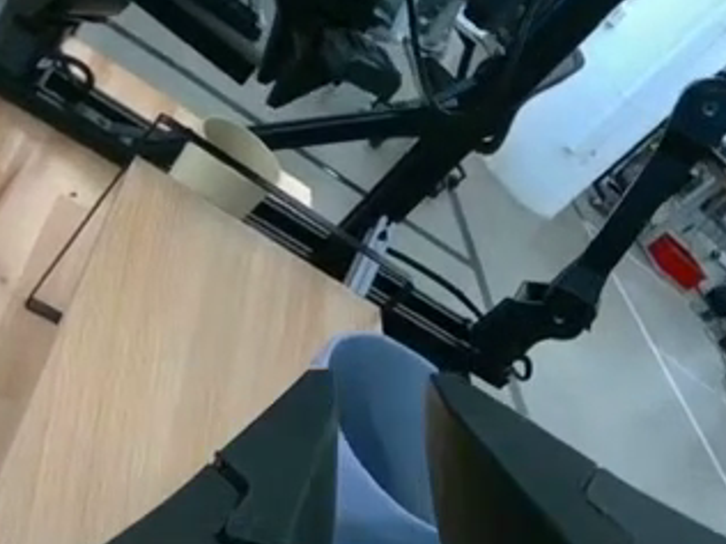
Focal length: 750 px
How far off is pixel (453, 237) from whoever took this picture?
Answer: around 153 inches
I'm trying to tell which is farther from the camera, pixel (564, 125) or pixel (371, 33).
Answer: pixel (564, 125)
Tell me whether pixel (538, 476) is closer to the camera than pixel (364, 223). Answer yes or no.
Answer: yes
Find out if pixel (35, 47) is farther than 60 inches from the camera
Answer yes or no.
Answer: no
